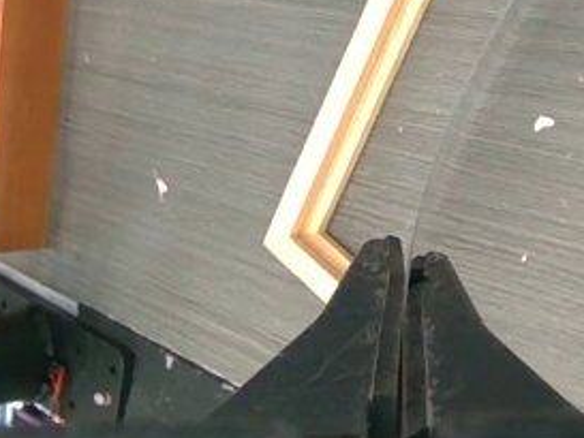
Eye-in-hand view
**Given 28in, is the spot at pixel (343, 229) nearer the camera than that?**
Yes.

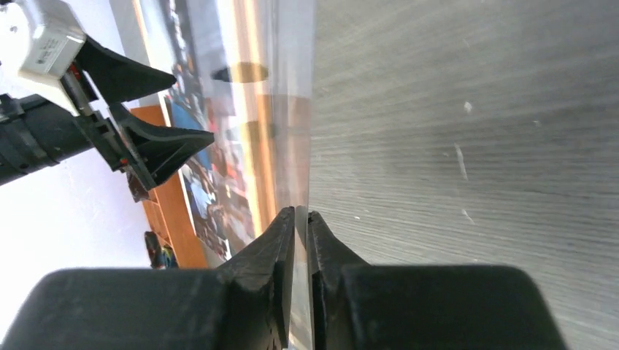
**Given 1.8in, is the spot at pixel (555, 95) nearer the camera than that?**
No.

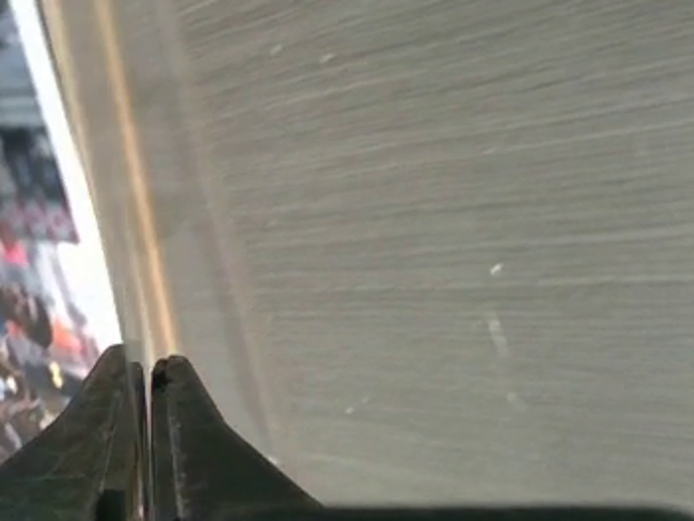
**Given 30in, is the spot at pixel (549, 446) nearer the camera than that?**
Yes.

